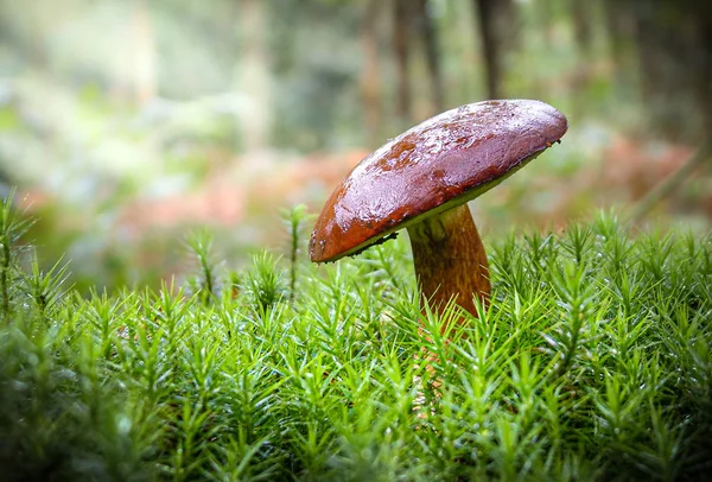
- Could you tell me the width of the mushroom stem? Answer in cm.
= 2.2
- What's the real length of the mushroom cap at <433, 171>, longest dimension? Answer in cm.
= 7.4
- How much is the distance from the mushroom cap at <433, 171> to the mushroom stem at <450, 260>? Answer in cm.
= 4.3
